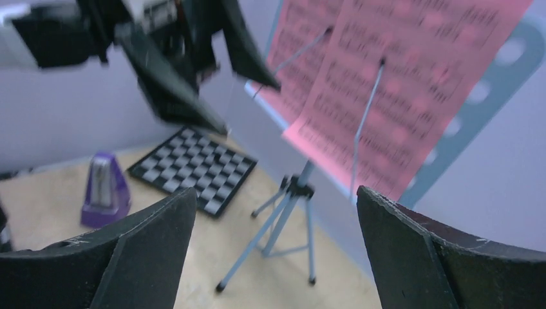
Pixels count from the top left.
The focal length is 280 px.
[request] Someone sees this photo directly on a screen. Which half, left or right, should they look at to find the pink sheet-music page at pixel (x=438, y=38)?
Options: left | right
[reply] right
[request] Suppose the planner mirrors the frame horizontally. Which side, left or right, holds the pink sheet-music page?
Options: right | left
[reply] left
